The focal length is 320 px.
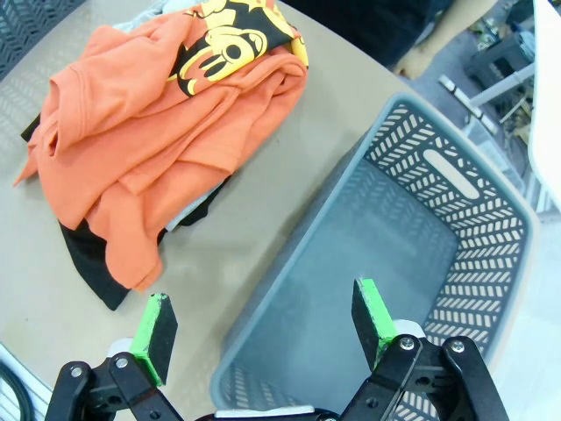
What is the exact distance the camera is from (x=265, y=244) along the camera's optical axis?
34.0cm

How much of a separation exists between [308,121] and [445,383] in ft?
1.11

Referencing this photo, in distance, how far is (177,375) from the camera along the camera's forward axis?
296mm

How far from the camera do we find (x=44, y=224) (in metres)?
0.29

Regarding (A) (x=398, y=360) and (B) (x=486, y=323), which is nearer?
(A) (x=398, y=360)

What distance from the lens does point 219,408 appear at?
18.1cm

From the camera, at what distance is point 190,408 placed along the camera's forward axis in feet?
0.96

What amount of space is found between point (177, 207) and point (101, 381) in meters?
0.20

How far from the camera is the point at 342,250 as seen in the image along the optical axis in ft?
1.16

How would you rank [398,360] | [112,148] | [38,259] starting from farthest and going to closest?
1. [38,259]
2. [112,148]
3. [398,360]

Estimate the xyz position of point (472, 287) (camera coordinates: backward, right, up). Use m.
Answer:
(-0.319, 0.222, -0.080)

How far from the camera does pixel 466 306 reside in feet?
1.02

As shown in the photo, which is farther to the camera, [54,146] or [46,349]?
[46,349]

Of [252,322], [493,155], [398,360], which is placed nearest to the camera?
[398,360]

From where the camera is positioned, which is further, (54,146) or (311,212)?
(311,212)

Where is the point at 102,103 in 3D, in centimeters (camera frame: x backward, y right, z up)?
(-20.8, -13.8, 8.8)

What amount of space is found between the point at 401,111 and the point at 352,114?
12.0 cm

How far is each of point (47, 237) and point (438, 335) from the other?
1.501 feet

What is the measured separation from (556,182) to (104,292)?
0.81m

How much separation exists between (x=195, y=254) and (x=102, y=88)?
0.614 ft

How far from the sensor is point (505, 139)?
1682mm

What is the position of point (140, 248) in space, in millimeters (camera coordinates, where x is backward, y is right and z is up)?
(-248, -117, -25)

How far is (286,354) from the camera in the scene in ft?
1.05
